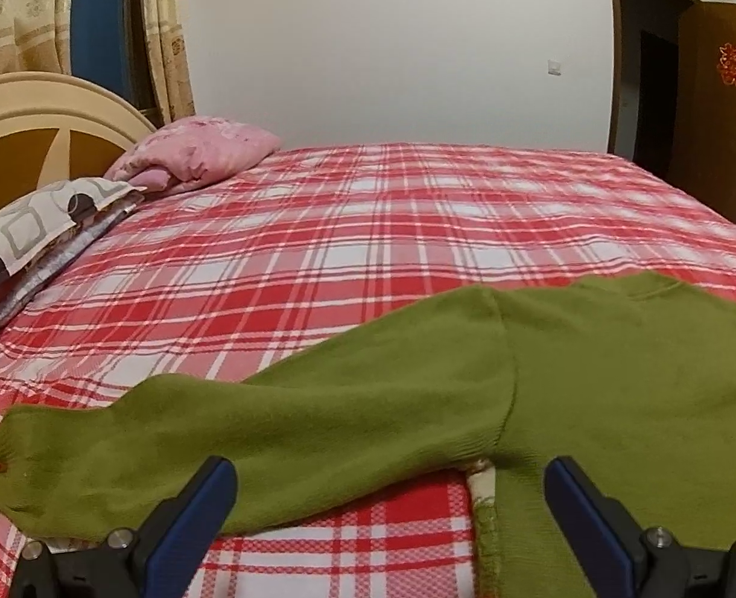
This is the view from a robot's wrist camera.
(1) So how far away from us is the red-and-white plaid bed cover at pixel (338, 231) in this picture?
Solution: About 18.0 in.
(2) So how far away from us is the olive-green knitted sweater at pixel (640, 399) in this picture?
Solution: About 7.3 in.
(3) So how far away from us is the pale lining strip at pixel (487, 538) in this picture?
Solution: About 5.1 in.
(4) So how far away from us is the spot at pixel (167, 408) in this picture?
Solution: About 7.8 in.
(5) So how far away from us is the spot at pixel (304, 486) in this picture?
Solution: About 6.3 in.
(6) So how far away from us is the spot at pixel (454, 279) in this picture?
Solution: About 13.8 in.
